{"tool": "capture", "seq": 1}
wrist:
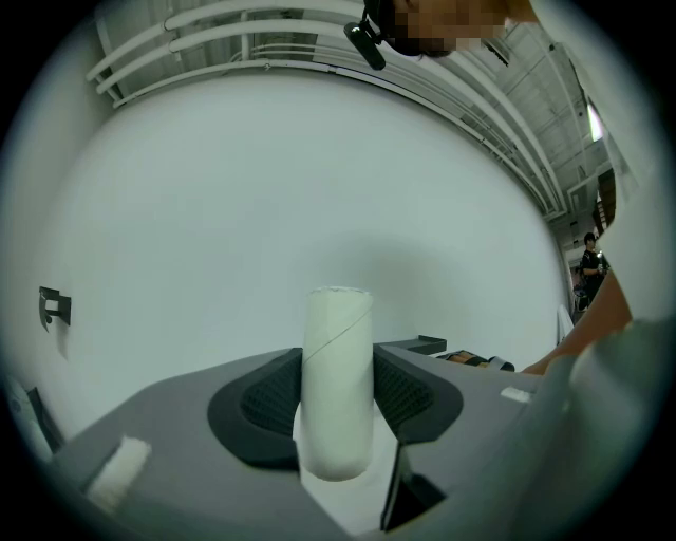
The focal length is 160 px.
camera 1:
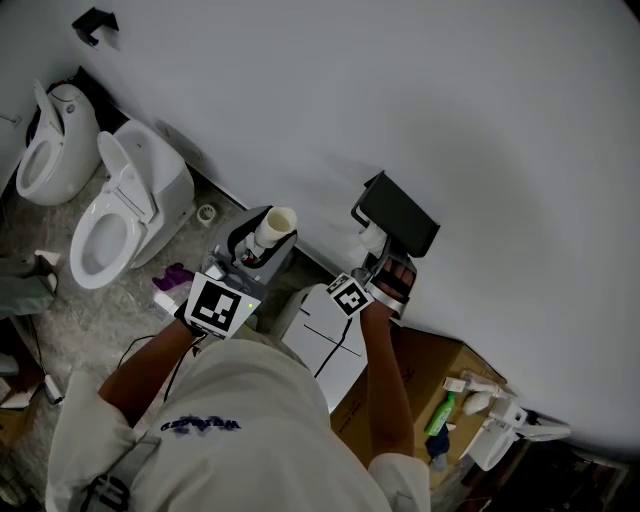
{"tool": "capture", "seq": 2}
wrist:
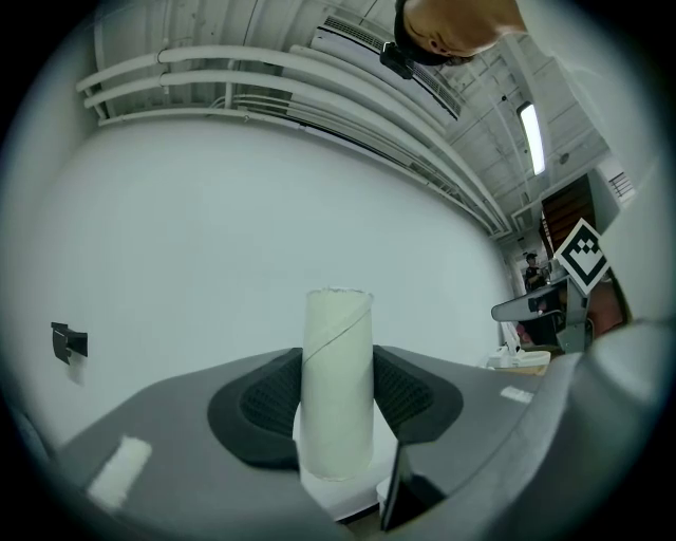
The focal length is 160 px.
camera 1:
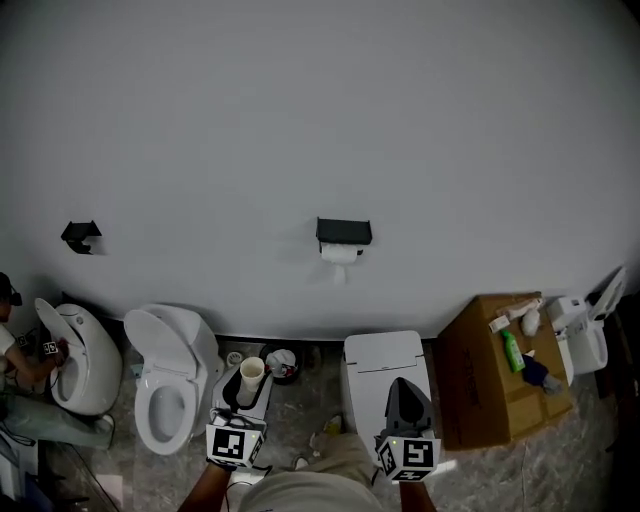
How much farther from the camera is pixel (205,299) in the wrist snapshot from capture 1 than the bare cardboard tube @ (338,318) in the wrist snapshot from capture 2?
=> 6.5 inches
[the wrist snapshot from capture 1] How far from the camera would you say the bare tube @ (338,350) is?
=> roughly 3.3 inches
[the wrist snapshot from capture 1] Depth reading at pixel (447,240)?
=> roughly 18.3 inches
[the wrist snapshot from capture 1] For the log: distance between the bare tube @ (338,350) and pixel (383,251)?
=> roughly 13.4 inches
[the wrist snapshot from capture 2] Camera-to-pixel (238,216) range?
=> roughly 23.6 inches
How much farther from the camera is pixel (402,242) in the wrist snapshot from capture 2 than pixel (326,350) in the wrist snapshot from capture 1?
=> 36.9 inches
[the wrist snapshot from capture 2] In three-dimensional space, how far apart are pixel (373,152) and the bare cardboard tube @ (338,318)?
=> roughly 56.2 inches
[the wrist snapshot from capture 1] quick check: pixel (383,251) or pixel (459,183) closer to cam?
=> pixel (383,251)
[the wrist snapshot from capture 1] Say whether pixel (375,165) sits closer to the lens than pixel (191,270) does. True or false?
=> false
